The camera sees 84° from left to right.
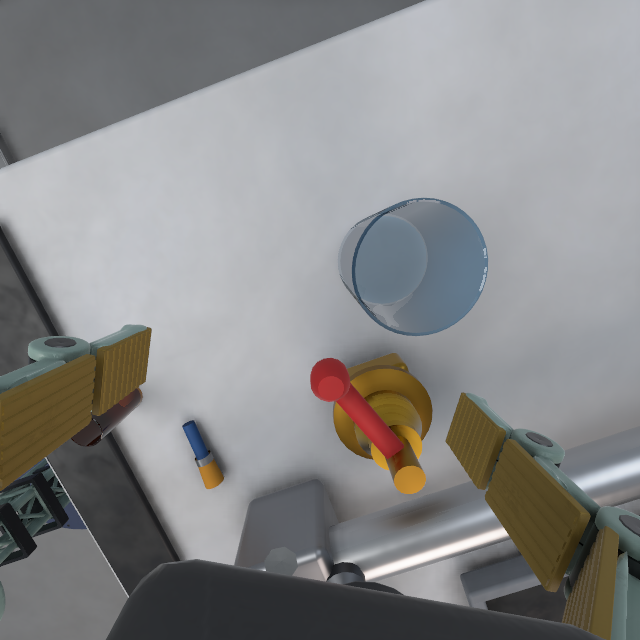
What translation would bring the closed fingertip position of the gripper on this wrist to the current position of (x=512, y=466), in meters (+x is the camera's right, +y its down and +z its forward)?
(0.089, 0.023, -0.055)

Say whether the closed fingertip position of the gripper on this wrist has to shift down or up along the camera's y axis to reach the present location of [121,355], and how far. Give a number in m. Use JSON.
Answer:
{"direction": "up", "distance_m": 0.021}

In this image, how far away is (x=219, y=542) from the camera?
1.668 ft

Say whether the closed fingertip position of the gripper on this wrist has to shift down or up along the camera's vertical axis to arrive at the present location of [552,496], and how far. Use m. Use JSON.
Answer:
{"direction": "down", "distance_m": 0.024}

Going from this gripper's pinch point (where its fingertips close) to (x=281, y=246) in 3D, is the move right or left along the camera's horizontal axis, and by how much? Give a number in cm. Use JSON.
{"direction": "left", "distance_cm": 3.7}

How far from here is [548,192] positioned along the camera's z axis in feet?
1.368

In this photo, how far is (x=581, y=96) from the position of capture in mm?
396

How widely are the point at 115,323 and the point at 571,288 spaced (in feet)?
1.872

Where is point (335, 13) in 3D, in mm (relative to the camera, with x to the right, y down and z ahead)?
(50, -984, 1132)

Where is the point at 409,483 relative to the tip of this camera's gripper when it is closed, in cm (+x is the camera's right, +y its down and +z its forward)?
(8.1, 9.4, 8.2)

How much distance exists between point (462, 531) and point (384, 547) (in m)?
0.085

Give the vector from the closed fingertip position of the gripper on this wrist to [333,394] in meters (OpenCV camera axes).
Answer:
(0.019, 0.020, 0.069)

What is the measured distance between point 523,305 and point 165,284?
1.463 ft

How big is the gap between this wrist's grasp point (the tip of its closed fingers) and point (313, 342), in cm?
24.7

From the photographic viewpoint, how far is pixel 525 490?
5.44 inches

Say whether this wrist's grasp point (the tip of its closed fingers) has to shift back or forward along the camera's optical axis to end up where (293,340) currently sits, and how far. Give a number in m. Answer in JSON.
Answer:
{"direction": "forward", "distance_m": 0.246}

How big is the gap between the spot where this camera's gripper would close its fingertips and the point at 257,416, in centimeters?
29.1

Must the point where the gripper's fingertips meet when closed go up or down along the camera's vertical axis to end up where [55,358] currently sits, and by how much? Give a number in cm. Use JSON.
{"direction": "up", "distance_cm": 2.3}

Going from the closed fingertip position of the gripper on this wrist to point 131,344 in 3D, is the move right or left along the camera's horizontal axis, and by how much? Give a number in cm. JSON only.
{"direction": "left", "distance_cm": 8.4}

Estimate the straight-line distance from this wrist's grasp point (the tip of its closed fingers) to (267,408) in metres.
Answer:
0.283
